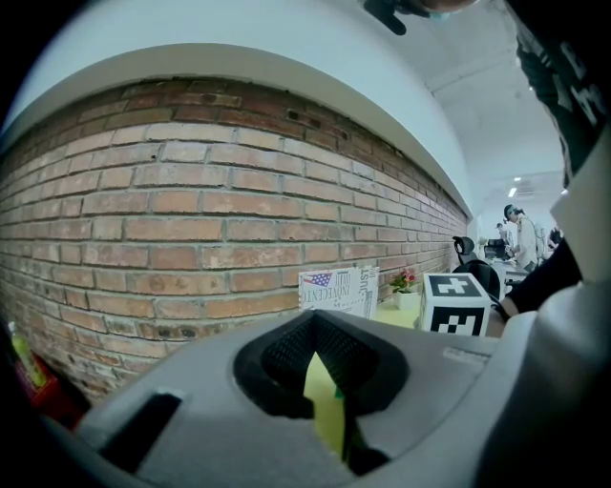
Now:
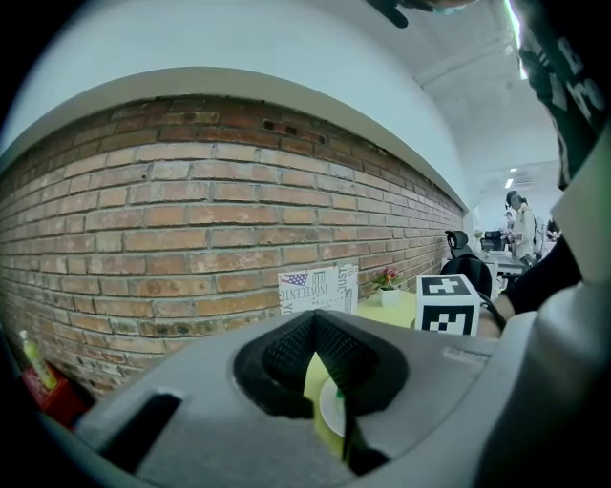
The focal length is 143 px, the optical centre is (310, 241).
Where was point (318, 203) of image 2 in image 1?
[341, 200]
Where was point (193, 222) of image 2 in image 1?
[207, 211]
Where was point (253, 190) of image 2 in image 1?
[276, 180]
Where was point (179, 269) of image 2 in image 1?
[188, 263]
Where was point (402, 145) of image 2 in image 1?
[420, 148]
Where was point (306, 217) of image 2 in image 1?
[329, 214]
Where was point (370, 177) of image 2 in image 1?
[389, 178]
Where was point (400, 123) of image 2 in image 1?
[418, 126]
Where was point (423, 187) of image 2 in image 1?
[434, 192]
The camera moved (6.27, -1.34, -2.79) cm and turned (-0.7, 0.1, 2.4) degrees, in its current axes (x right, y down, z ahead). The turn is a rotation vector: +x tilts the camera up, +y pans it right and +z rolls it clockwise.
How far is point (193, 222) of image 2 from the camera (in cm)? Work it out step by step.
Match in image 1: (207, 211)
Lens distortion: too large to triangulate
Estimated depth ≈ 29.5 cm
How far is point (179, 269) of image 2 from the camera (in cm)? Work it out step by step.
Match in image 1: (188, 263)
Lens distortion: too large to triangulate
Estimated depth ≈ 27.9 cm
